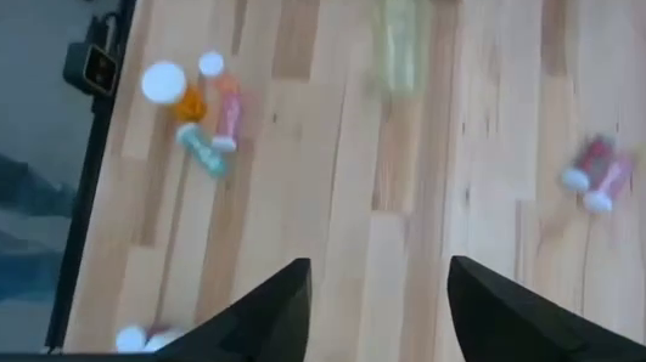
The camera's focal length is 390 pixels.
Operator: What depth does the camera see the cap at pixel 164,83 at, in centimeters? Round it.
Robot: about 40 cm
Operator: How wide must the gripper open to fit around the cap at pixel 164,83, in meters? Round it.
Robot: about 0.05 m
